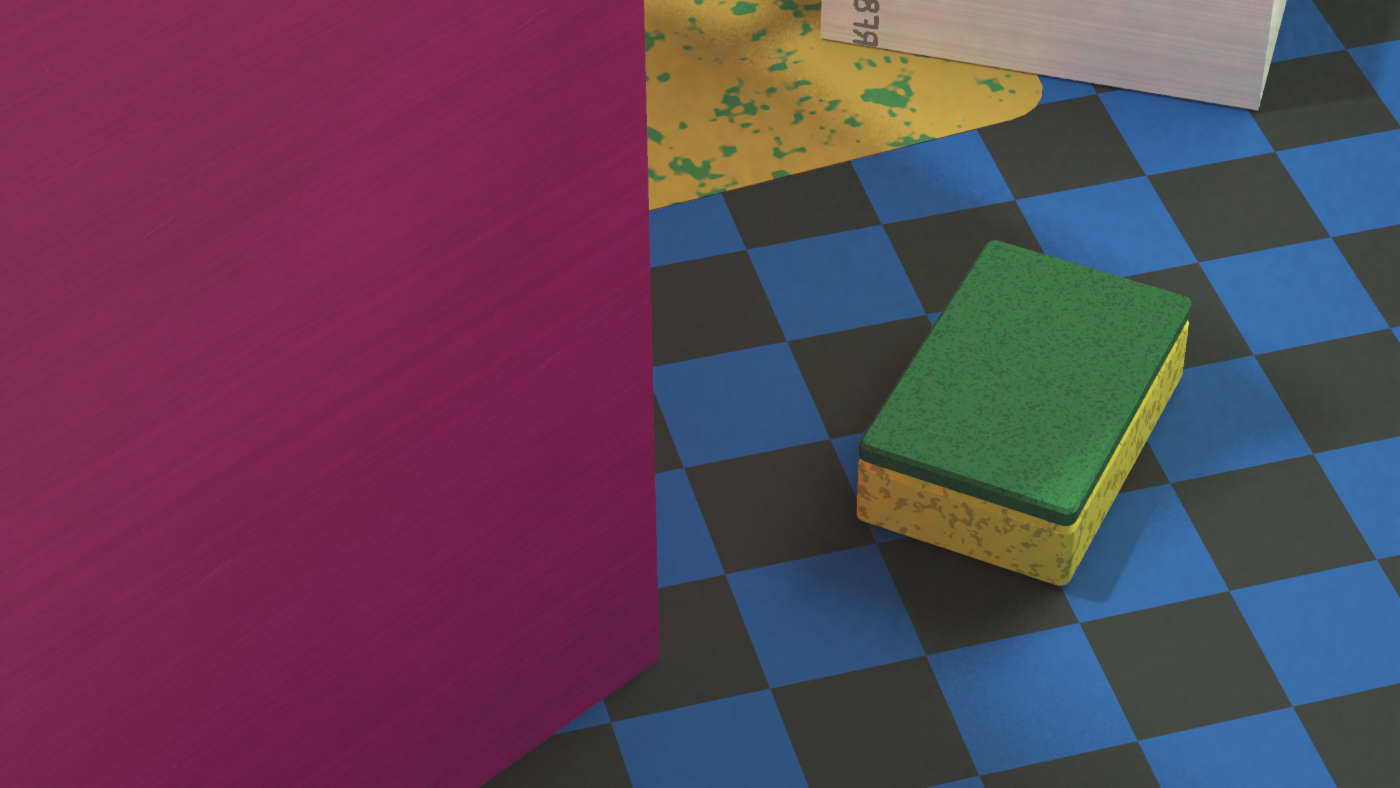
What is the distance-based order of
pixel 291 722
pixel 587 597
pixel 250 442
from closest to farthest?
1. pixel 250 442
2. pixel 291 722
3. pixel 587 597

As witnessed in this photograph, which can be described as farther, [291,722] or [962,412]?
[962,412]

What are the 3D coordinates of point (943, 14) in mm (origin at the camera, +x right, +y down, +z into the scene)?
(71, -110, 929)

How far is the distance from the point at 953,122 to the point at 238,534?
1.146 ft

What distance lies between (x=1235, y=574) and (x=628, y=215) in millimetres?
206

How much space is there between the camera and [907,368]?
2.633ft

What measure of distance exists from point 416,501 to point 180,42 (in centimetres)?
14.5

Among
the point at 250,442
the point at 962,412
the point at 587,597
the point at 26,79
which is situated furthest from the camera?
the point at 962,412

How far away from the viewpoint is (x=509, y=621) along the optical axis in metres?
0.71

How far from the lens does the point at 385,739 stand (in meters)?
0.70

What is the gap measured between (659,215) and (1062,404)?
0.15 meters

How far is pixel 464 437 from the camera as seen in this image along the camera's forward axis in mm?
666

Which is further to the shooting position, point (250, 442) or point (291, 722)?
point (291, 722)

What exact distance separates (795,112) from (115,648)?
35.9 centimetres

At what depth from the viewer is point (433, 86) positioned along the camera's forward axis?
1.978 ft

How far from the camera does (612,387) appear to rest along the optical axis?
0.70 m

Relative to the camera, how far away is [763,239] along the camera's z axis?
0.88m

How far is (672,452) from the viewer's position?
2.691 ft

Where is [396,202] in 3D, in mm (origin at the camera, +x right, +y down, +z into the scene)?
(-58, -37, 612)

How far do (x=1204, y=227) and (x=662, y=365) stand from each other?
15.9 cm

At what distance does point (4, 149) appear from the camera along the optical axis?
1.749 feet

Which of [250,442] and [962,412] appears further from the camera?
[962,412]

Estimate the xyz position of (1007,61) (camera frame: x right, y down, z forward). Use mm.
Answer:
(90, -97, 934)
